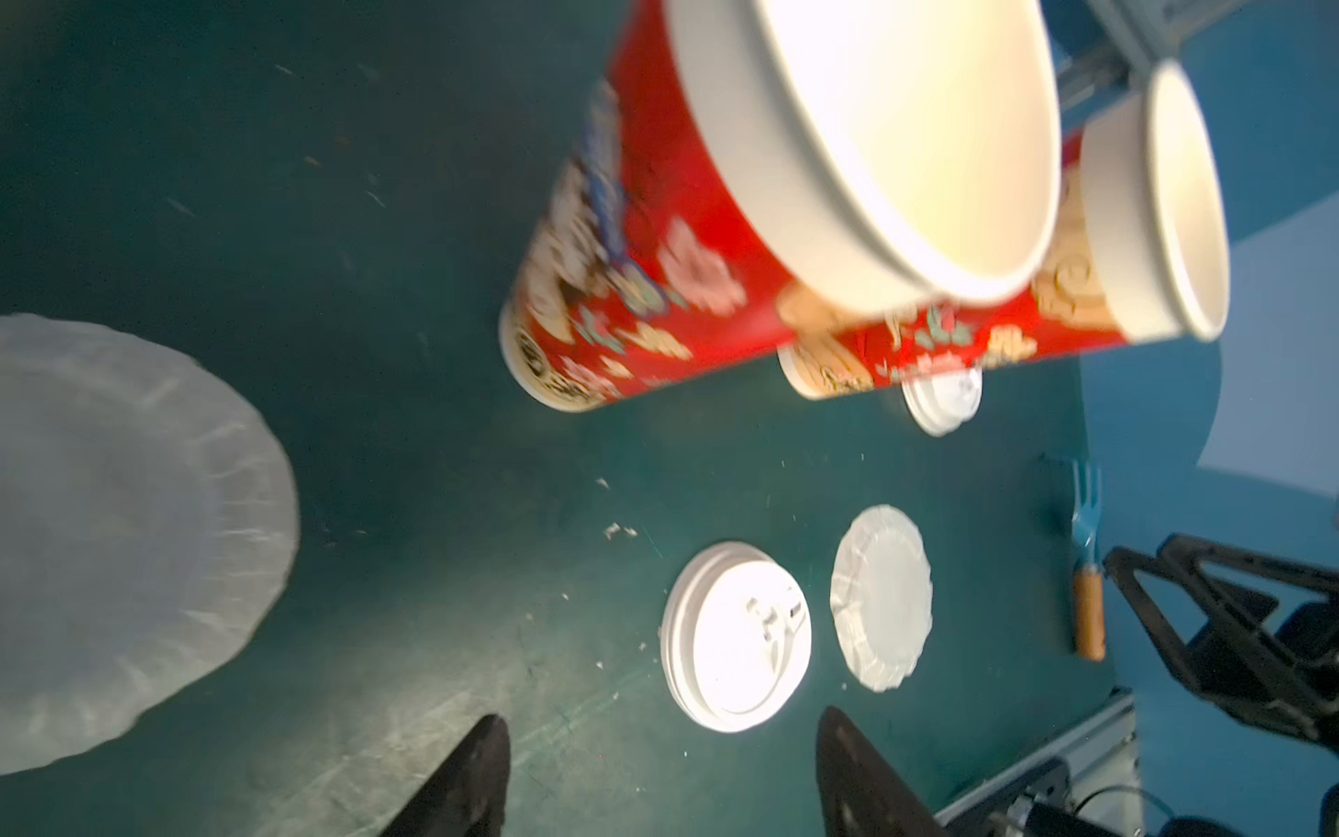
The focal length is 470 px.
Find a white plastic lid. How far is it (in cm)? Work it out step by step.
Location: (736, 632)
Opposite edges: (678, 703), (787, 572)
Size in pixels = √((787 - 678)² + (703 - 572)²) = 170 px
Physical size ≈ 8.3 cm
Depth = focal length · physical size / size in pixels = 470 · 8.3 / 170 = 22.9 cm
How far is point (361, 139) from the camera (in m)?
0.178
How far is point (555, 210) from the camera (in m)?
0.121
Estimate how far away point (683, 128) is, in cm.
7.1
